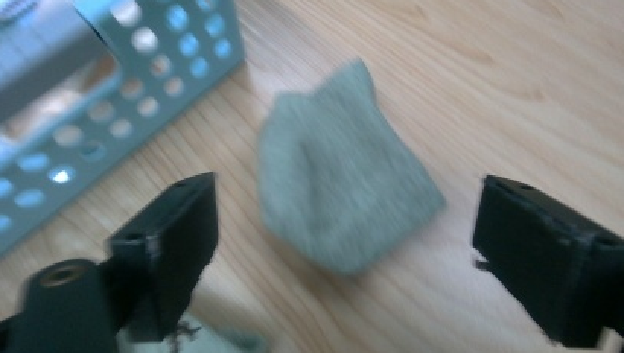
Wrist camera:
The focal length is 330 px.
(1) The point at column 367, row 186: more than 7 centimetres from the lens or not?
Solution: yes
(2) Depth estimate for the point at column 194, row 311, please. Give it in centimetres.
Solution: 14.4 centimetres
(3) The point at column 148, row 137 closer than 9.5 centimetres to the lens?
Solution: no
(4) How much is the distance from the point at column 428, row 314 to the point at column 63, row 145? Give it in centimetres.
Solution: 16.7 centimetres
